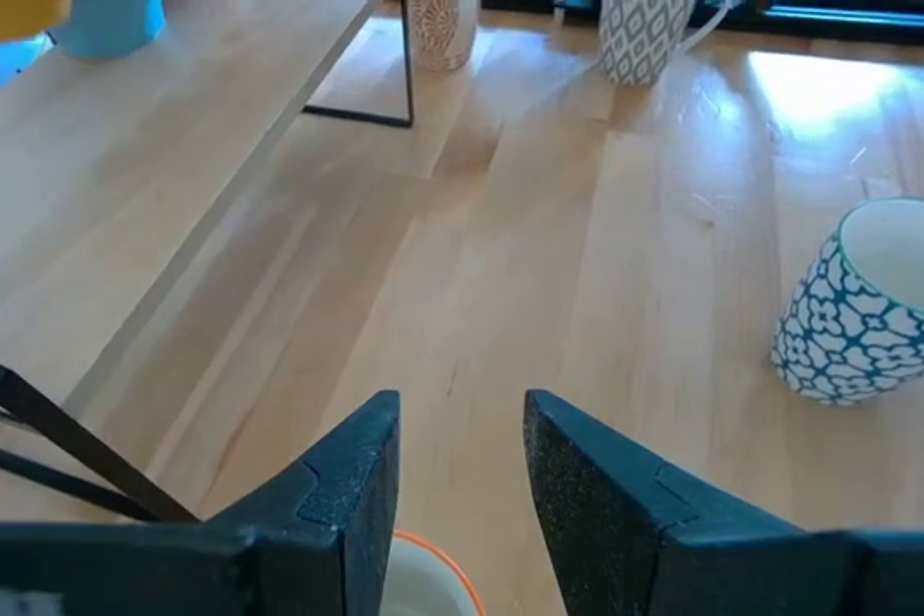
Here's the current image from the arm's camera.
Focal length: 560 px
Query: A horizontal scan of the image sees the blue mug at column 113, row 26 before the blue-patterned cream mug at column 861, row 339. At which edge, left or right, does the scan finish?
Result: Right.
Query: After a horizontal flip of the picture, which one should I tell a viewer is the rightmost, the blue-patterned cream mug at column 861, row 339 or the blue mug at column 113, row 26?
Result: The blue mug.
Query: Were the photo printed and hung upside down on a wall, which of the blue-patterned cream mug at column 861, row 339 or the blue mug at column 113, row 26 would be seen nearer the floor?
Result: The blue mug.
